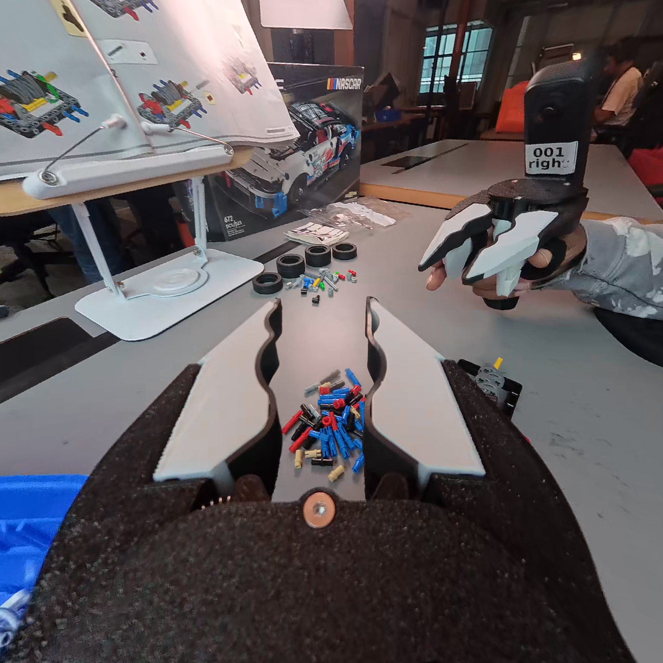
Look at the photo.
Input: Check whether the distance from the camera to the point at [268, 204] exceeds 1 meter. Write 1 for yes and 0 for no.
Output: 0
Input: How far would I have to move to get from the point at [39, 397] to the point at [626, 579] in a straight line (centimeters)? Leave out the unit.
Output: 45.6
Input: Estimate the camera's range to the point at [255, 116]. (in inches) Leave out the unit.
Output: 15.4
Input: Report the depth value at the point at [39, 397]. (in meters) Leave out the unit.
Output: 0.261
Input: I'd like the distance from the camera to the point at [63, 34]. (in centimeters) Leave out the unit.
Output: 23.9
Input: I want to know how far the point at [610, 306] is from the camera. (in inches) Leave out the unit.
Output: 12.2
